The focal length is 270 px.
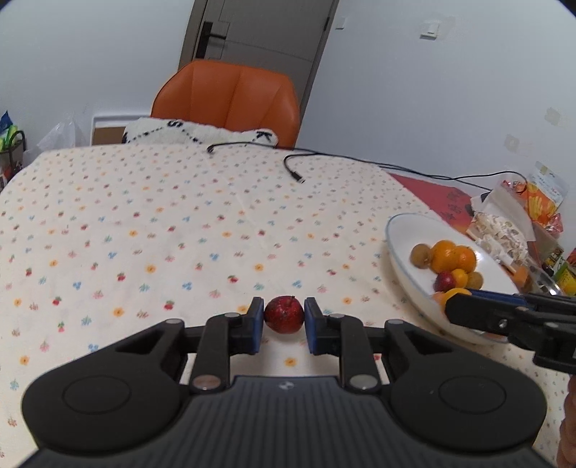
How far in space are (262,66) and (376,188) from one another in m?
1.384

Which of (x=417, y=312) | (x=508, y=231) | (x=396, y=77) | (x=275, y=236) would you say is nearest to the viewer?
(x=417, y=312)

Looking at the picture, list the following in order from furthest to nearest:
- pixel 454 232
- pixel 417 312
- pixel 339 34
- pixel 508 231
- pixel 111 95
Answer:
pixel 339 34 → pixel 111 95 → pixel 508 231 → pixel 454 232 → pixel 417 312

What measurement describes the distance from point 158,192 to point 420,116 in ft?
3.570

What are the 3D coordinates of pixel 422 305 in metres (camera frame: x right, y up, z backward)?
(0.115, -0.054, -0.201)

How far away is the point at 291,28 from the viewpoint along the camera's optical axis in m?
1.293

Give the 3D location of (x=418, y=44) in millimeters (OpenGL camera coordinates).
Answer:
(599, 886, -859)

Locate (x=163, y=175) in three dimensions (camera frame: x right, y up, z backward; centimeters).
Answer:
(-15.8, 8.3, -31.4)

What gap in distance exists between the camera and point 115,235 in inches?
8.09

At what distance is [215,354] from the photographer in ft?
0.240

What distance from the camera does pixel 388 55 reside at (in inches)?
40.29

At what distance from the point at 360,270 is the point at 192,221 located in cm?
17.2

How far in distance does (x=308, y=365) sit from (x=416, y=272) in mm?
178

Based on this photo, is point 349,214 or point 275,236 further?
point 349,214

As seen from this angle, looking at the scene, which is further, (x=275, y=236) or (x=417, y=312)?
(x=275, y=236)

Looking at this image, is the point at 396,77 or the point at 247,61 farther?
the point at 247,61

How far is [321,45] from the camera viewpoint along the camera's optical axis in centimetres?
143.2

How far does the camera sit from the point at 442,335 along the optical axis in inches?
8.16

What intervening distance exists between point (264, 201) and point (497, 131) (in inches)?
35.35

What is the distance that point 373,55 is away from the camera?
3.629ft

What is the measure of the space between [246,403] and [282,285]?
0.164 m

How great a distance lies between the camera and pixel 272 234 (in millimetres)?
269

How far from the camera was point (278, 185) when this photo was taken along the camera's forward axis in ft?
1.225
